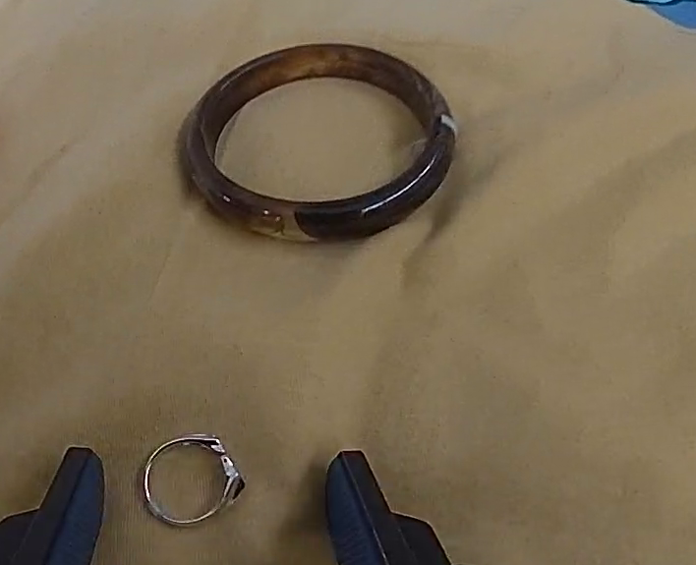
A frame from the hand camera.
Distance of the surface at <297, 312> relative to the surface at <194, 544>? Around 0.057m
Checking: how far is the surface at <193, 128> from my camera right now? Around 0.170m
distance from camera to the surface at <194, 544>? Around 0.108m
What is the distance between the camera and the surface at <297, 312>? Around 0.139m
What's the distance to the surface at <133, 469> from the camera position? Around 0.118m
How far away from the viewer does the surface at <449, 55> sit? Around 0.191m
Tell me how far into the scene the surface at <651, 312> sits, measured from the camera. Around 0.133m
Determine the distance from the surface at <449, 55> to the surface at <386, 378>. Around 0.117m
